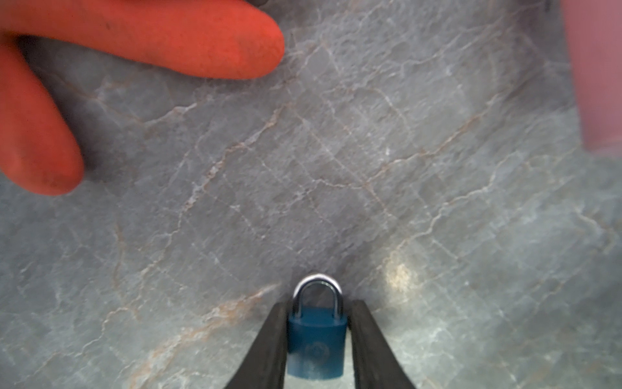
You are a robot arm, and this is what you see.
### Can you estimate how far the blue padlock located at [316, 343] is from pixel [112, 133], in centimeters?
11.6 centimetres

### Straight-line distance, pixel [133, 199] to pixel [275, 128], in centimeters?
6.9 centimetres

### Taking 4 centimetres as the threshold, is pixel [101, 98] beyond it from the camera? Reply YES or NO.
YES

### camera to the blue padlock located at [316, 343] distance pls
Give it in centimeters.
8.7 centimetres

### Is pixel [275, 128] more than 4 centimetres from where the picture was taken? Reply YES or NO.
YES

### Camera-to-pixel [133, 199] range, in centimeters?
9.5 centimetres

